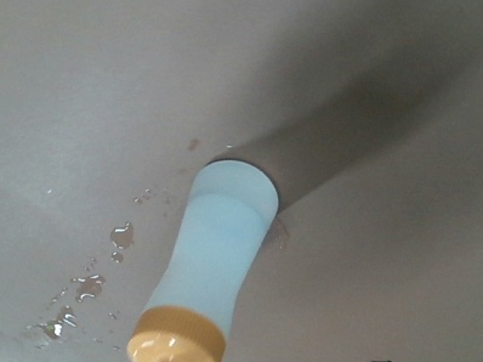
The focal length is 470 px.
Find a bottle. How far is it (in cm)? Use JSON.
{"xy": [181, 332], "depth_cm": 25.0}
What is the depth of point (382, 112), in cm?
31.7
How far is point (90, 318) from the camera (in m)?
0.544
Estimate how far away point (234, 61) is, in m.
0.315
